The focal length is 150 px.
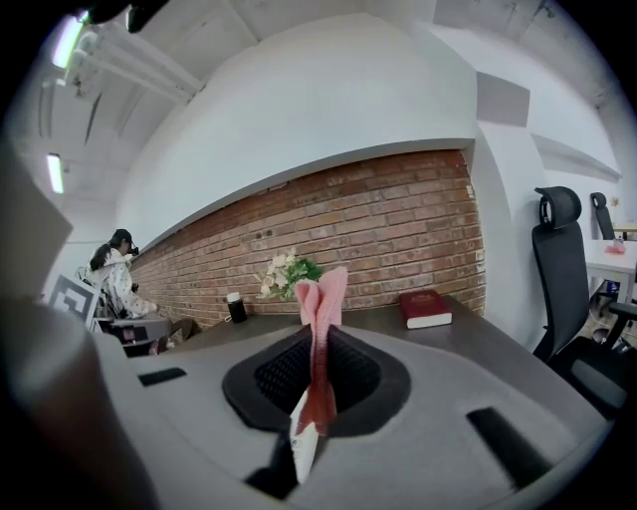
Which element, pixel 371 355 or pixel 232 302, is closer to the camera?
pixel 371 355

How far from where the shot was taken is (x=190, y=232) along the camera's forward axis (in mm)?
940

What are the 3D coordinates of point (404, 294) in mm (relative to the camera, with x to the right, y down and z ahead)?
(374, 197, 602)

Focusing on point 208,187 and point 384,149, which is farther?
point 208,187

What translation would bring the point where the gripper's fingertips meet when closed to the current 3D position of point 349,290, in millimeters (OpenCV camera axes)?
(142, 134, 571)

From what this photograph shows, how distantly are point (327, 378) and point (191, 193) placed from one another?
3.757 feet

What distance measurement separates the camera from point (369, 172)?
2.057 feet

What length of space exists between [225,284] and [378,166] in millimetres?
1107

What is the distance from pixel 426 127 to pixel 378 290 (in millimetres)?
738

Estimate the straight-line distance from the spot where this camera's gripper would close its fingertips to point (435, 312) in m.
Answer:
0.503

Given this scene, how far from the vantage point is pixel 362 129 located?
0.495 metres

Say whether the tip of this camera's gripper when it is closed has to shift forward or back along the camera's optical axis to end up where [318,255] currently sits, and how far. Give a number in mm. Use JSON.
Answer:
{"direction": "forward", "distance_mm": 600}

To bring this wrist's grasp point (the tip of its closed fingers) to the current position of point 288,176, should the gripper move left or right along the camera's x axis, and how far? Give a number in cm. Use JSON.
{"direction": "left", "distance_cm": 14.5}

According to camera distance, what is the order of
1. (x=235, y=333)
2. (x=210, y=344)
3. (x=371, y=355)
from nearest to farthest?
(x=371, y=355) < (x=210, y=344) < (x=235, y=333)

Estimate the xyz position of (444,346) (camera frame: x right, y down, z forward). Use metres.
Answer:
(0.328, 0.255, 0.288)

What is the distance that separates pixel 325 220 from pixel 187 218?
90.7cm

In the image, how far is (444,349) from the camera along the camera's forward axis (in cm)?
27.9

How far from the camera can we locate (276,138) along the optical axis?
583 mm

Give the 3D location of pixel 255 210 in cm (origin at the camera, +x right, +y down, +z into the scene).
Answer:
(-36.6, -22.2, 77.9)

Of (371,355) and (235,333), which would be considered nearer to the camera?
(371,355)

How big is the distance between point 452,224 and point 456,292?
1.052ft

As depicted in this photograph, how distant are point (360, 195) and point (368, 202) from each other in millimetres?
48

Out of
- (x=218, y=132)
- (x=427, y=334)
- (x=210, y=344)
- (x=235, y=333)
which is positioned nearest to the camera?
(x=427, y=334)

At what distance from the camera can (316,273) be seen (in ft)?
1.860

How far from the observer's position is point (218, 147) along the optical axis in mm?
672

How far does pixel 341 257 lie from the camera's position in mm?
680

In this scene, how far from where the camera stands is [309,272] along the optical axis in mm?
560
